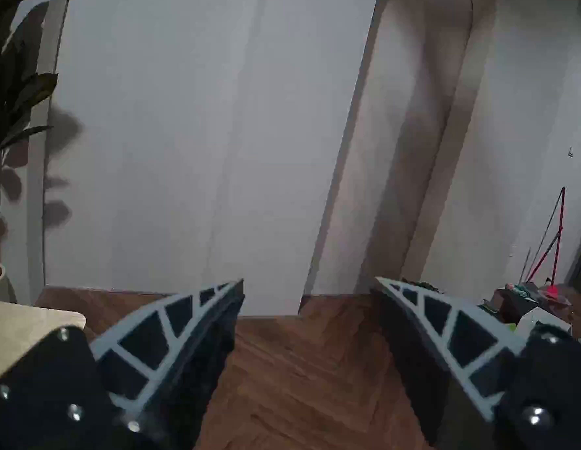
Depth to the spot at (x=172, y=180), please. [feet] Answer in JSON.
=> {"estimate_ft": 5.0}
Say the depth of the spot at (x=395, y=76). [feet] Answer in JSON.
=> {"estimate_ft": 5.4}
Depth ordering question: the spot at (x=150, y=127) in front of the spot at (x=542, y=113) relative to the camera? Answer in JSON.
=> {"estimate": true}
Using depth, how far is the spot at (x=110, y=80) from the spot at (x=395, y=76) in feet? Answer in JSON.
=> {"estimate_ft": 4.7}
Does the spot at (x=110, y=80) appear deeper in the image than the spot at (x=277, y=340)? Answer in JSON.
=> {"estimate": false}
How far does the camera sit from the spot at (x=454, y=275) in feet? Answer in JSON.
=> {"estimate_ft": 6.9}
